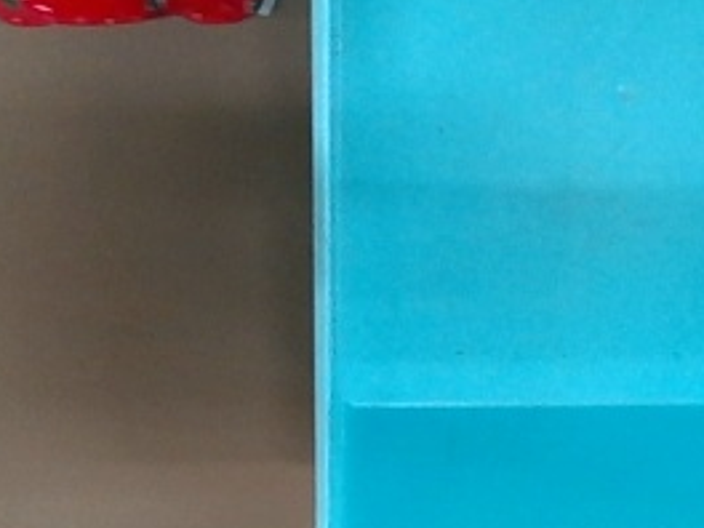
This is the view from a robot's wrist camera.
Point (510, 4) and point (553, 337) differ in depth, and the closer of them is point (510, 4).
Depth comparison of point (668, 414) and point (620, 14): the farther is point (668, 414).
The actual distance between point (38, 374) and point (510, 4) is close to 26 cm.
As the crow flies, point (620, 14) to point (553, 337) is 14 cm.
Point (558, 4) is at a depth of 39 cm.
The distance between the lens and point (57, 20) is 34 cm.
